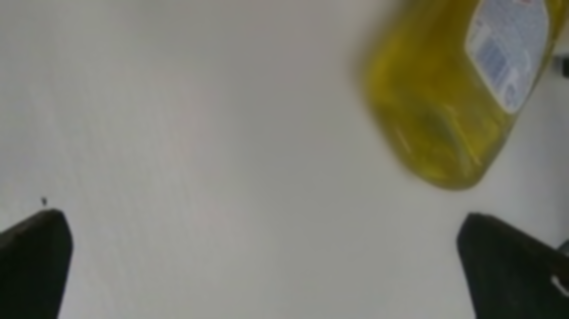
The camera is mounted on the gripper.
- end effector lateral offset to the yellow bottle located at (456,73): 4 inches right.
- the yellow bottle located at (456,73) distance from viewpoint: 14 inches.
